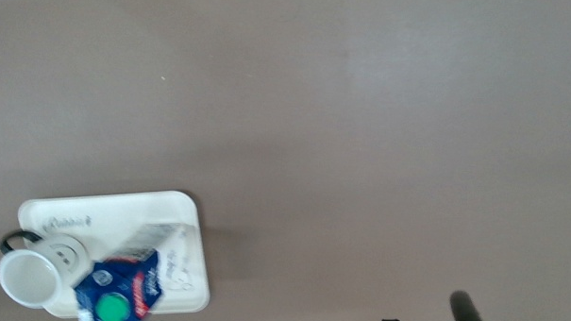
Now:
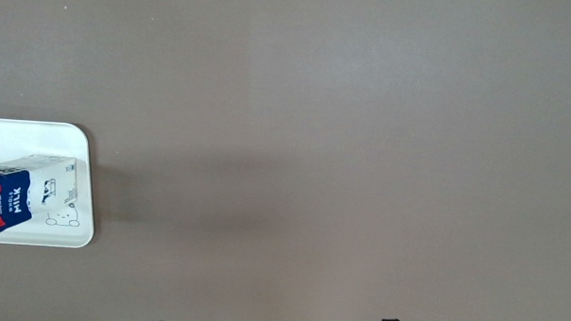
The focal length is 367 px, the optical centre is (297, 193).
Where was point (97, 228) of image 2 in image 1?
[212, 289]
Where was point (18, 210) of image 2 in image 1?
[152, 290]
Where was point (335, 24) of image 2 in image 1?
[439, 53]
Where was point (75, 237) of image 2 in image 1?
[190, 300]
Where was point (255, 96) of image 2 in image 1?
[361, 139]
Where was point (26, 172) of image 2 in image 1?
[156, 251]
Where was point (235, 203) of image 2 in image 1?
[348, 247]
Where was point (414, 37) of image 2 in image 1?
[524, 54]
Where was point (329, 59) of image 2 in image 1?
[435, 90]
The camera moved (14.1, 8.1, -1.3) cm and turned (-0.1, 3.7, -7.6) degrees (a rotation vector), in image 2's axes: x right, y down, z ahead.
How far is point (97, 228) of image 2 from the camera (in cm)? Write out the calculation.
Same point in image 1: (212, 289)
Lens distortion: small
Corrected for the turn = (212, 289) rotated by (0.1, -3.7, 7.6) degrees = (174, 276)
Shift in x = 174 - 97 = 77 px
Pixels from centre = 174 - 297 = -123 px
Depth = (focal length * move right - pixels from centre * move ahead) / shift = (367 * 14.1 - (-123) * (-1.3)) / 77 = (5174.7 - 159.9) / 77 = 5014.8 / 77 = 65.1 cm
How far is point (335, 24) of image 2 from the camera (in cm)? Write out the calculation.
Same point in image 1: (439, 53)
Lens distortion: small
Corrected for the turn = (439, 53) rotated by (0.1, -3.7, 7.6) degrees = (429, 74)
Shift in x = 429 - 335 = 94 px
Pixels from centre = 429 - 297 = 132 px
Depth = (focal length * move right - pixels from centre * move ahead) / shift = (367 * 14.1 - 132 * (-1.3)) / 94 = (5174.7 - (-171.6)) / 94 = 5346.3 / 94 = 56.9 cm
